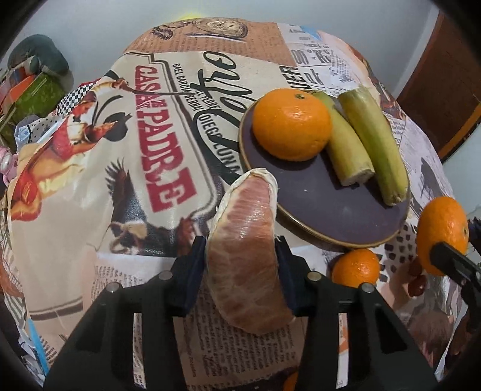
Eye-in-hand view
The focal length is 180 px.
Q1. What gripper opening do I need for the pomelo segment, in meters? Return JSON.
A1. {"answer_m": 0.04}

Q2. Along the viewing direction, how far away is the dark plate, in meters? Return JSON.
A2. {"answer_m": 0.14}

Q3. Given the pomelo segment and the printed tablecloth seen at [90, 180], return the one farther from the camera. Return JSON.
A3. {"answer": "printed tablecloth"}

